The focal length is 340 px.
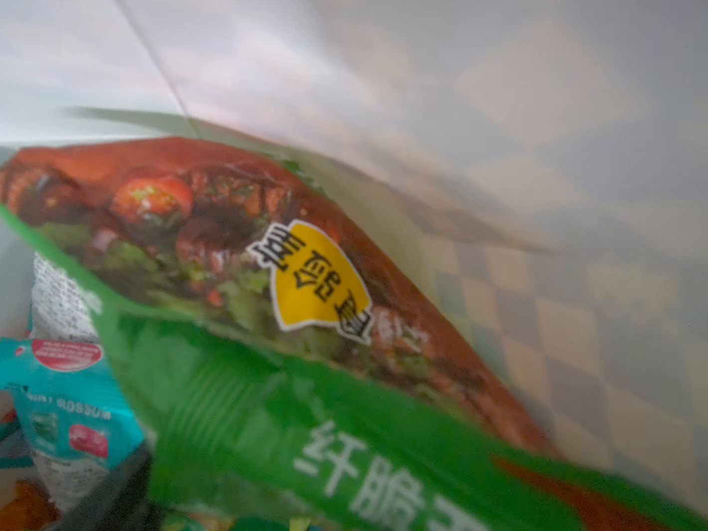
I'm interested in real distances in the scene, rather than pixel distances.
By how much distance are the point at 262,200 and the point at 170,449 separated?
45 millimetres

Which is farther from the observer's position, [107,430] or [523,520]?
[107,430]

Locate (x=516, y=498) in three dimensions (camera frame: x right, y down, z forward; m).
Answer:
(0.024, 0.033, 0.055)

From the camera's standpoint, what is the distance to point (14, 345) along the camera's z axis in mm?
115

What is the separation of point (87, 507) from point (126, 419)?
0.199 ft

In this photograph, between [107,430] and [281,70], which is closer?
[281,70]

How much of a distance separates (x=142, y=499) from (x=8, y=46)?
3.37 inches

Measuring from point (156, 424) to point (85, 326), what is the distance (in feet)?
0.329

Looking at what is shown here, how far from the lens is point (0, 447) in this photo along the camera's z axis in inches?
5.43

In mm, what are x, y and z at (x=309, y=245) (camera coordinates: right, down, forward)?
(-10, -4, 70)

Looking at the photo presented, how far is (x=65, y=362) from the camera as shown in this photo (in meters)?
0.113

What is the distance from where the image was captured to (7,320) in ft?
0.413

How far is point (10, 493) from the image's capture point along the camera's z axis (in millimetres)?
151

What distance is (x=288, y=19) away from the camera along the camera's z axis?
39mm

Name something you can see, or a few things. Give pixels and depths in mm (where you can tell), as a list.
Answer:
- glossy green packet [247, 400]
- crinkly teal packet [66, 400]: 114 mm

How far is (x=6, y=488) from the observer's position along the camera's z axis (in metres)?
0.148

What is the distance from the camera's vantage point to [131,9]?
39 mm
